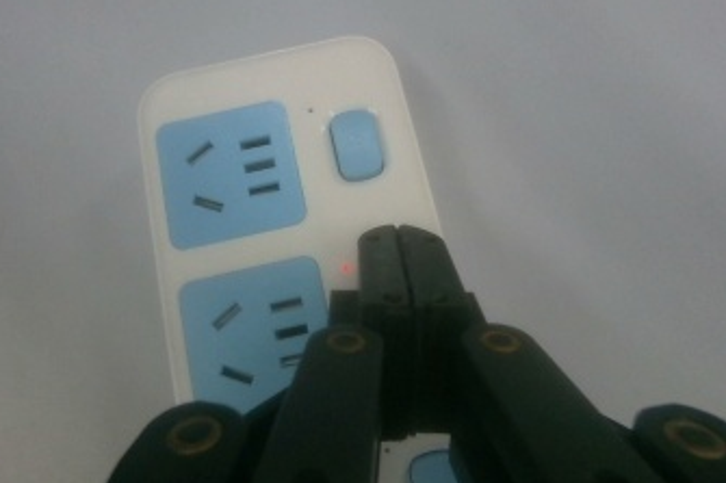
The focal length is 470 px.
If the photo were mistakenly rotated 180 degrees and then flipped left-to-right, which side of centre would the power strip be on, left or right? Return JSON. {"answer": "left"}
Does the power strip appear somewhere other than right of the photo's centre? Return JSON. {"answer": "yes"}
